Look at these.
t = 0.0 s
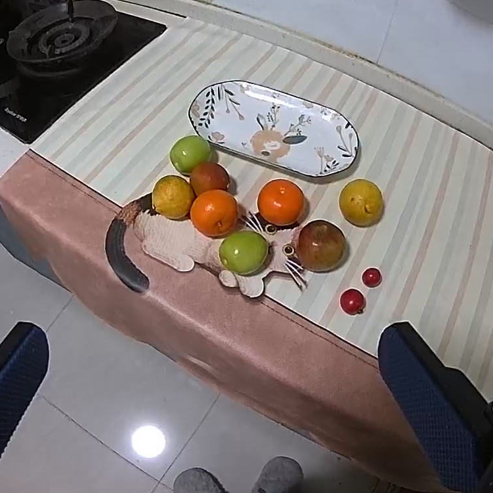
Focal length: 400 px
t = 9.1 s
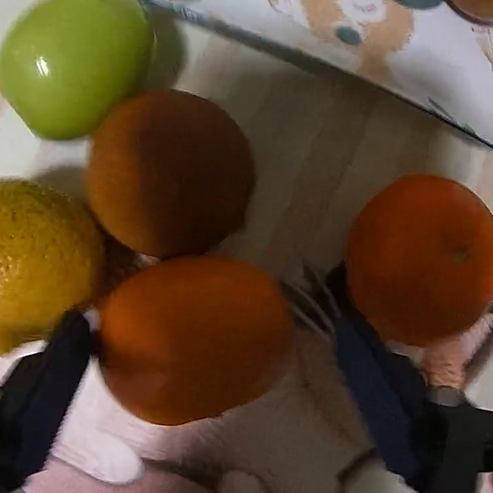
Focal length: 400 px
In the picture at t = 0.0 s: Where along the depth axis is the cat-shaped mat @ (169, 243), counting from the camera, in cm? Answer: 54
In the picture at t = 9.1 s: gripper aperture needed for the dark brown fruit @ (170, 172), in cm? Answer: 5
